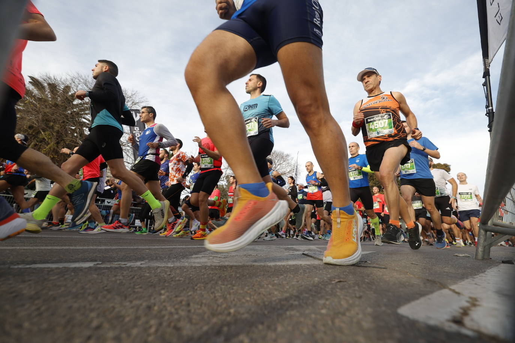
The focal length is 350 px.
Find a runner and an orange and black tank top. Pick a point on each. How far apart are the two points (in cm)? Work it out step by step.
Runner: pixel (8, 122), depth: about 204.0 cm
Orange and black tank top: pixel (381, 119), depth: about 297.4 cm
Offset across the image: about 250.1 cm
Depth offset = 297.4 - 204.0 = 93.4 cm
Distance = sqrt(offset across the image^2 + depth offset^2) = sqrt(250.1^2 + 93.4^2) = 267.0 cm
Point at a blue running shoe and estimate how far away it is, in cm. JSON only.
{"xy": [82, 200], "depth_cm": 236.6}
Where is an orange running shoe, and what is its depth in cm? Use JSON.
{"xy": [247, 220], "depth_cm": 128.1}
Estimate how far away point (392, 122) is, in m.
2.933
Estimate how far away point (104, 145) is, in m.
2.878
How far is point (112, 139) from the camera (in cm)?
291.4
